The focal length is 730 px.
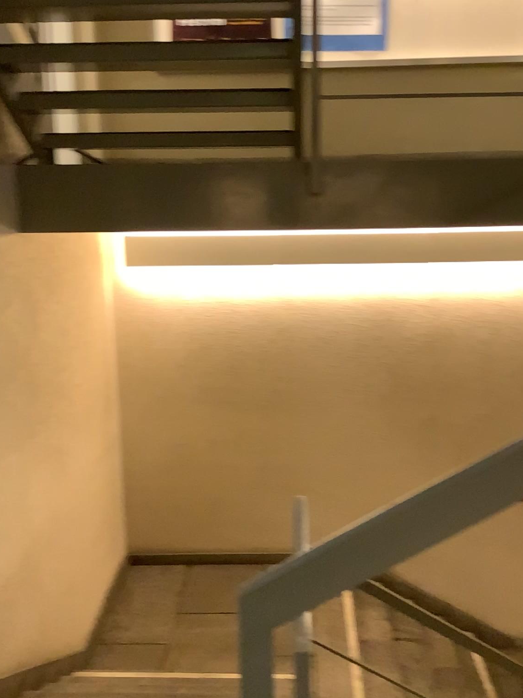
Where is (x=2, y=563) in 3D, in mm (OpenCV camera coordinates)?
(-1314, 1086, 3798)

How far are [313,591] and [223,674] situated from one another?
316cm

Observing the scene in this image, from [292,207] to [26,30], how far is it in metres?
1.55

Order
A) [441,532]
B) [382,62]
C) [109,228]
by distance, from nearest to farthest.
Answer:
[441,532]
[382,62]
[109,228]

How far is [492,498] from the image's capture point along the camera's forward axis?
43.4 inches

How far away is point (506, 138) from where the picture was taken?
374 cm

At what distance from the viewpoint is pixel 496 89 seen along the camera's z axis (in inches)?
144

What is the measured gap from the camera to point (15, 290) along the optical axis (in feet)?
13.0

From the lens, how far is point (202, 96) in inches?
137

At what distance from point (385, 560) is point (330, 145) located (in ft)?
9.89

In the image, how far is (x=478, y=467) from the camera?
110 cm

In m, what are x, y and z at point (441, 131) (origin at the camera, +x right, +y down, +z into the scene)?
(0.93, -1.13, 3.75)

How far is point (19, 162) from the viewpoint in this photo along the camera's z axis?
13.0 feet

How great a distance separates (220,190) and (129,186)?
18.9 inches

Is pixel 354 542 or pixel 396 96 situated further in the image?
pixel 396 96

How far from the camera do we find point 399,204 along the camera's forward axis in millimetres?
3893

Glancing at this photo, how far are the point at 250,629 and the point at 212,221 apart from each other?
9.92 feet

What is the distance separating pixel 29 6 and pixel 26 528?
8.61 ft

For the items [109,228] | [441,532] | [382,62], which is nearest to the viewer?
[441,532]

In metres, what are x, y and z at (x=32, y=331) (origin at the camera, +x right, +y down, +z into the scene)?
(-1.26, -0.10, 4.11)

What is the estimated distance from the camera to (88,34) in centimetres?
318

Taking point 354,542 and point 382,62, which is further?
point 382,62
